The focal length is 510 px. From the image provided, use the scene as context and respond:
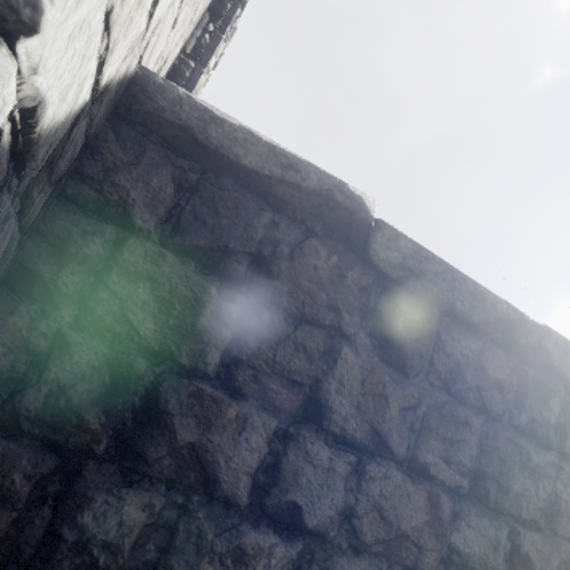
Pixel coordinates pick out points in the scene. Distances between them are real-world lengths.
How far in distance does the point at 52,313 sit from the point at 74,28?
108cm

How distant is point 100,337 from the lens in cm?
195

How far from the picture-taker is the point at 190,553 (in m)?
1.89

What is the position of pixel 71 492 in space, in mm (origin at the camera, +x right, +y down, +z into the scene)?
(-715, 711, 1798)

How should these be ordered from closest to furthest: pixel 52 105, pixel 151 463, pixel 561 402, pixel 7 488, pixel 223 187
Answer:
1. pixel 52 105
2. pixel 7 488
3. pixel 151 463
4. pixel 223 187
5. pixel 561 402

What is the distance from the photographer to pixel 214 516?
76.8 inches

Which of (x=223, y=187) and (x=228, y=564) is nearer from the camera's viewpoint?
(x=228, y=564)

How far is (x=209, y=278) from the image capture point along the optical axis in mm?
2159

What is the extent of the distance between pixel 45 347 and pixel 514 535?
236 cm

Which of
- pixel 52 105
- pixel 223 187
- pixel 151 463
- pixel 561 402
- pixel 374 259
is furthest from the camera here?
pixel 561 402

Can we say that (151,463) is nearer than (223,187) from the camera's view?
Yes

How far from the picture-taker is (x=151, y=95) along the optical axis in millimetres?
2202

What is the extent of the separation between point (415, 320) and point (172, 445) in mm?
1292

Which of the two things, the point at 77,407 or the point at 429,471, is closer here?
the point at 77,407

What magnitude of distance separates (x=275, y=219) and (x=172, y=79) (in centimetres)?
140

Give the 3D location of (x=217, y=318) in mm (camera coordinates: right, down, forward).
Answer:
(-263, 145, 2134)

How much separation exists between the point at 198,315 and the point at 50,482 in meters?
0.77

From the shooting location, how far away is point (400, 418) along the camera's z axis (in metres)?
2.37

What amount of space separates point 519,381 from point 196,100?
218 centimetres

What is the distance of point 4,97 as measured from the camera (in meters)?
0.95

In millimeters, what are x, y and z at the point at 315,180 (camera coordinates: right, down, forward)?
(156, -480, 2430)

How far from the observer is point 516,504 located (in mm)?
2526

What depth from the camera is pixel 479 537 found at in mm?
2393
